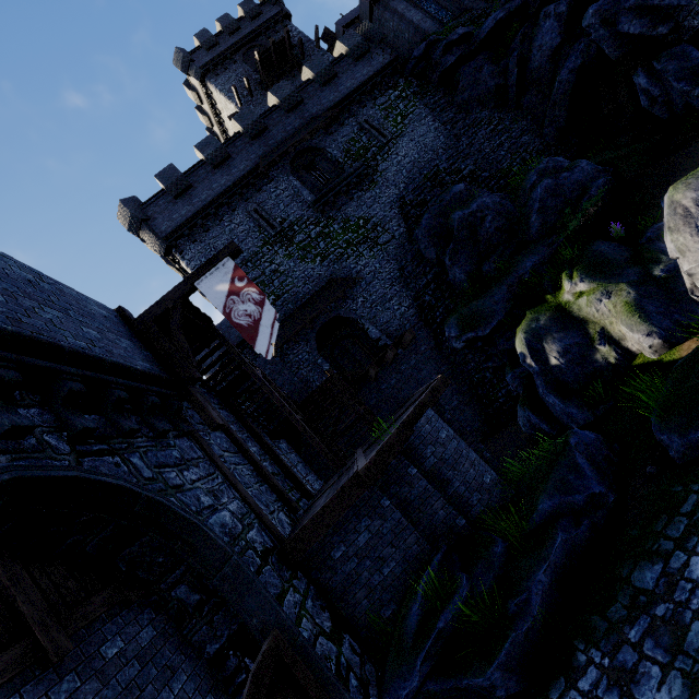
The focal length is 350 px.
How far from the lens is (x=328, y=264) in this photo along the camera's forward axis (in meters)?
20.2

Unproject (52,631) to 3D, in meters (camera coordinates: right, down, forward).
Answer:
(-3.02, 2.87, 3.56)

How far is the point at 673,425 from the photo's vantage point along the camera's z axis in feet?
19.3

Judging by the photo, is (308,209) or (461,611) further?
(308,209)

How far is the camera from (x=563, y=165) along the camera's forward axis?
55.2ft

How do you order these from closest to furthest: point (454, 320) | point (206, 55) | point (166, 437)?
point (166, 437) < point (454, 320) < point (206, 55)

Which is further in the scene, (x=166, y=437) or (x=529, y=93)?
(x=529, y=93)

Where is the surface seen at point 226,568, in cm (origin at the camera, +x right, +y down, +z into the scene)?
(-177, 316, 504)

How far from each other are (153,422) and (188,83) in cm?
3896

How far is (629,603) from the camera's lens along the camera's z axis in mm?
4828

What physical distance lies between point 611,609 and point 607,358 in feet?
23.9

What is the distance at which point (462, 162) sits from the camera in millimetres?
21188

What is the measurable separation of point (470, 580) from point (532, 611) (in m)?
1.15

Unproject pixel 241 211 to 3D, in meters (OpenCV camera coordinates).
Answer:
(-6.52, -8.37, 21.17)

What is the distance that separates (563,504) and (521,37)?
1041 inches

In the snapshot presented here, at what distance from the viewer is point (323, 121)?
71.5ft

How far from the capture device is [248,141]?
2189 cm

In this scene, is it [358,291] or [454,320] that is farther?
[358,291]

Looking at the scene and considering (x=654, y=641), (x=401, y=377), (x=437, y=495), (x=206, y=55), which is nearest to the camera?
(x=654, y=641)

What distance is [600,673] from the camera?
4.52m

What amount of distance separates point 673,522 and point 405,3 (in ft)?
109

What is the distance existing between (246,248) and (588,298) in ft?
56.4

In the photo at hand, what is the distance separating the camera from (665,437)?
19.5 ft
